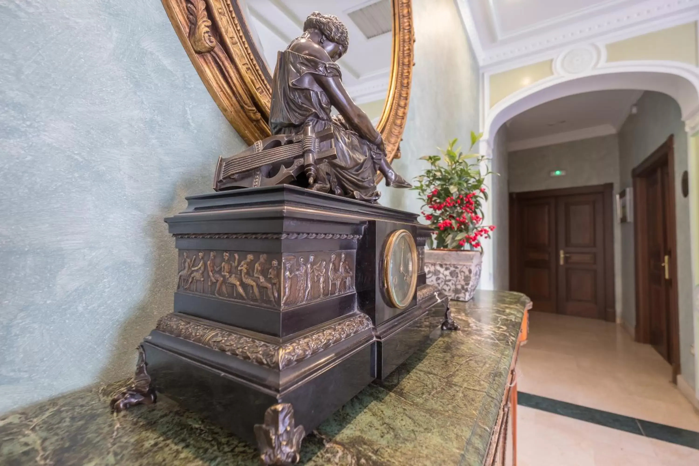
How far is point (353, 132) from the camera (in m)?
0.547
